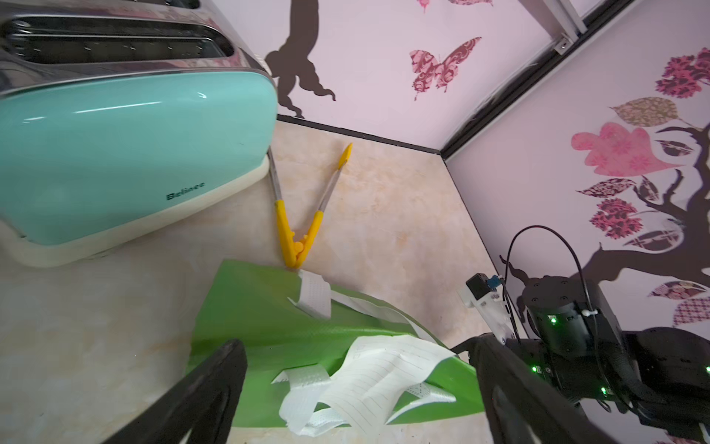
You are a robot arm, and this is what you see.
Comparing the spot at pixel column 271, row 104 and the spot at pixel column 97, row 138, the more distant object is the spot at pixel column 271, row 104.
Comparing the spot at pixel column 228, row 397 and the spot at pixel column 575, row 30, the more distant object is the spot at pixel column 575, row 30.
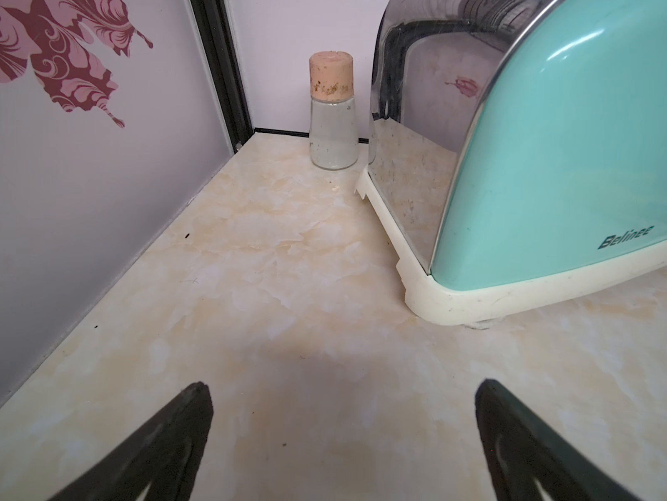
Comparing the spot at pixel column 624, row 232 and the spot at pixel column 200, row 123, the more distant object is the spot at pixel column 200, row 123.
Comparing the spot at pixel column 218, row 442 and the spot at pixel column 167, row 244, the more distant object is the spot at pixel column 167, row 244.
